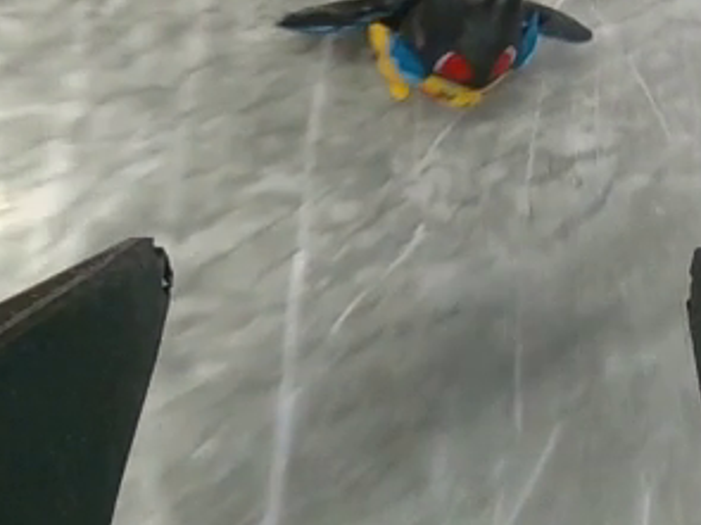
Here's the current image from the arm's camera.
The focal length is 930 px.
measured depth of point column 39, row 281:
28.4 cm.
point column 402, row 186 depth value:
30.4 cm.
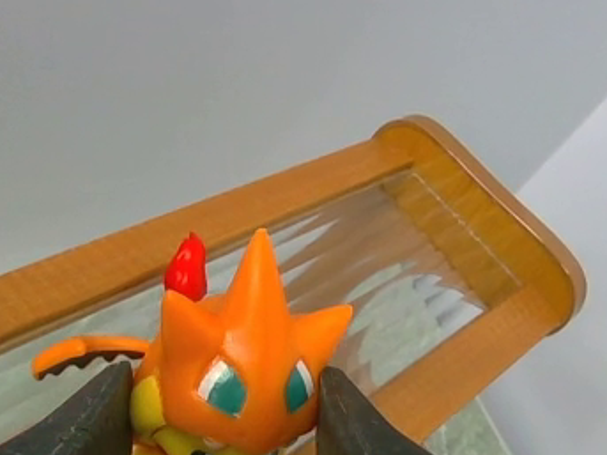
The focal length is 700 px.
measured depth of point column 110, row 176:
42.5 cm.
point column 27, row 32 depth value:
32.0 cm.
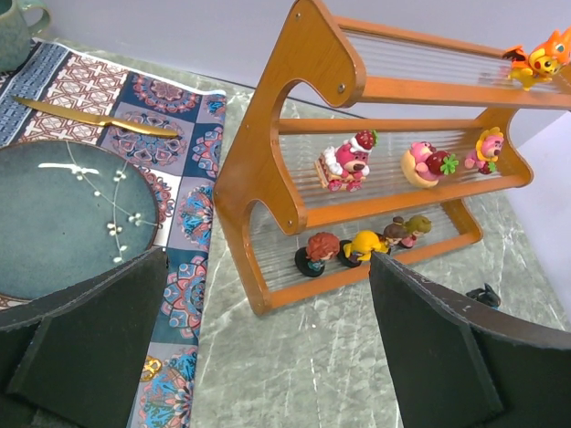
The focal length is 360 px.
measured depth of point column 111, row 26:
55.8 cm.
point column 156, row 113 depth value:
56.1 cm.
